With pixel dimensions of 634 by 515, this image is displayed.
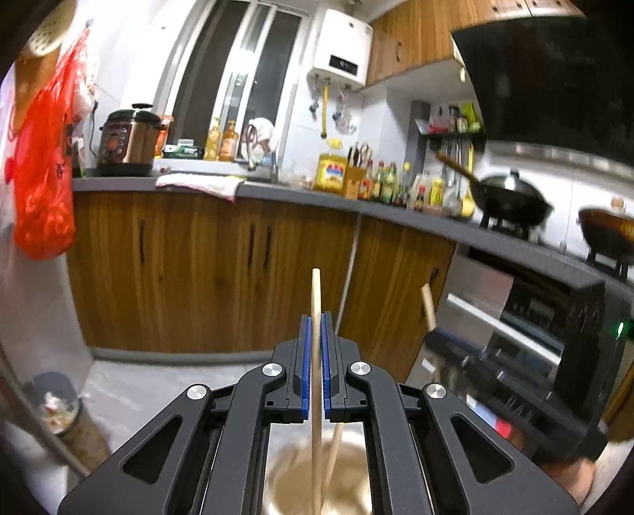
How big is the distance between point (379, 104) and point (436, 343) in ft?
5.045

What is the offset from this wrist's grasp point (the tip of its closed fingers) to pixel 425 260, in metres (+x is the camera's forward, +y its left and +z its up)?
(0.558, -0.326, 0.041)

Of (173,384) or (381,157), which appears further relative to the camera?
(381,157)

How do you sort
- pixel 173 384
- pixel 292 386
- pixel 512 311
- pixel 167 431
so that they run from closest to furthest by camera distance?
pixel 167 431 → pixel 292 386 → pixel 512 311 → pixel 173 384

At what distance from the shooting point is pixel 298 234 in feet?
3.042

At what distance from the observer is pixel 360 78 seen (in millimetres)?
1183

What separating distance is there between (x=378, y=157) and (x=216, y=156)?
92.6cm

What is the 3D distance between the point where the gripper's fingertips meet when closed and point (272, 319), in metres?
0.913

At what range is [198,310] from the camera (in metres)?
0.854

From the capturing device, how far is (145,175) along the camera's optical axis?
0.740 meters

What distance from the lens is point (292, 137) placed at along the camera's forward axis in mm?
1318

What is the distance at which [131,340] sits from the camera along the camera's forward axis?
2.509ft

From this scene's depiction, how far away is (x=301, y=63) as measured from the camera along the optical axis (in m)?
1.266

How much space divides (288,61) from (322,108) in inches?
20.23

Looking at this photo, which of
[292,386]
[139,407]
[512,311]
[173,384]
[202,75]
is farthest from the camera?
[202,75]

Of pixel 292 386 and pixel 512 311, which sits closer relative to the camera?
pixel 292 386

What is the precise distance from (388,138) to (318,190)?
540mm

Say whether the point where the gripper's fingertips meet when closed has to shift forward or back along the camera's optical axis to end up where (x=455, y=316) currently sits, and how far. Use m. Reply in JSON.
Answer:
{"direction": "forward", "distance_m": 0.450}

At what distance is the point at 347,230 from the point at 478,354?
2.948ft

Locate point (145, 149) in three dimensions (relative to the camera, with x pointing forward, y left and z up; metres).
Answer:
(0.725, 0.692, 0.455)

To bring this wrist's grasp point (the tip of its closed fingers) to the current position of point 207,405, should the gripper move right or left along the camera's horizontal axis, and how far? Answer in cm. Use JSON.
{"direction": "left", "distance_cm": 3.4}

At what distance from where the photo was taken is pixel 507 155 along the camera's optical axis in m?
0.825

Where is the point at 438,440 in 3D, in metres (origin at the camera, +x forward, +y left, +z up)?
(0.048, -0.034, -0.050)

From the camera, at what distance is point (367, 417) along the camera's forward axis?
0.216ft

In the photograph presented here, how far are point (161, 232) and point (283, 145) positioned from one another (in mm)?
918

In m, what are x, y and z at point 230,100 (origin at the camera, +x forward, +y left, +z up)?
(1.224, 0.549, 1.015)

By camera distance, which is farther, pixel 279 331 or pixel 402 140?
pixel 402 140
